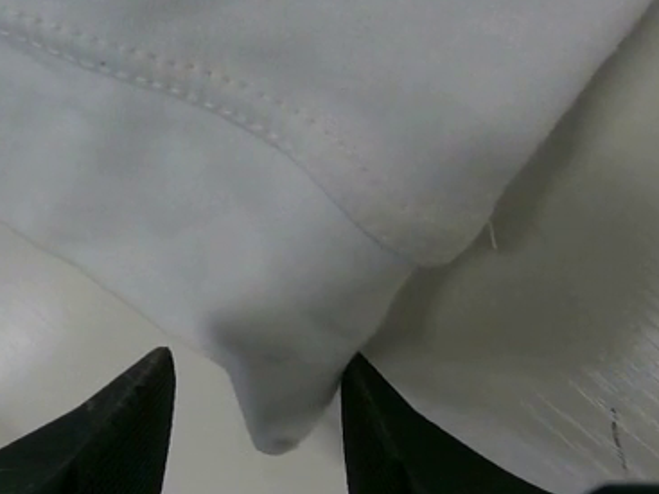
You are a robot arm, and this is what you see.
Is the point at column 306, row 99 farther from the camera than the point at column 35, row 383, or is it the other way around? the point at column 35, row 383
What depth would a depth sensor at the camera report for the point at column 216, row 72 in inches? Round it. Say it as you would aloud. five inches
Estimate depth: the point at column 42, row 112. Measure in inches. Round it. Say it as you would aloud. five inches
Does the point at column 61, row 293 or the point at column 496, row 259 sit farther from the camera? the point at column 61, row 293
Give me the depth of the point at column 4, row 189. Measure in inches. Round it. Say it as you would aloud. six inches
